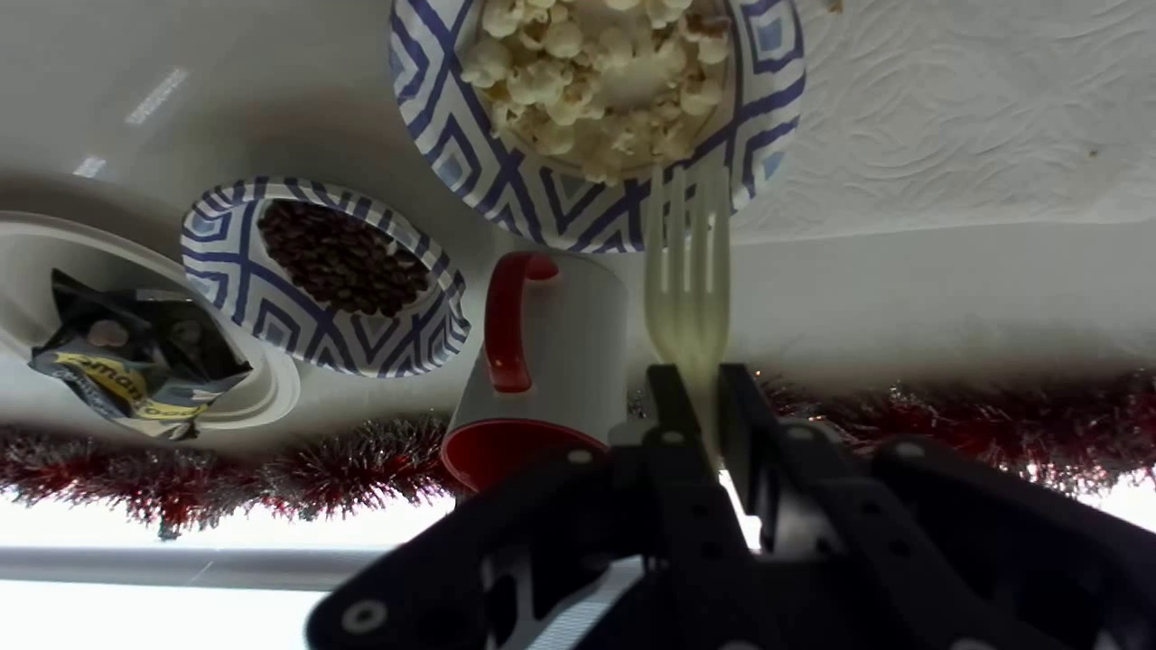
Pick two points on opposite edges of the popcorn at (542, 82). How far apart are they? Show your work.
True size ≈ 2.5 cm
Edges: (507, 82), (570, 82)
Size in the image = 570 − 507 = 63 px
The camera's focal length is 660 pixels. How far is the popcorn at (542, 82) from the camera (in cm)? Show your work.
Depth = focal length × true size / size in the image = 660 × 2.5 / 63 = 26.2 cm
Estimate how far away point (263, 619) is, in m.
0.638
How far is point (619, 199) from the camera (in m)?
0.291
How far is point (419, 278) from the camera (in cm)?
37.5
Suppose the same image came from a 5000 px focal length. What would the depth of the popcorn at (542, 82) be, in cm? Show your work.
Depth = focal length × true size / size in the image = 5000 × 2.5 / 63 = 198.4 cm
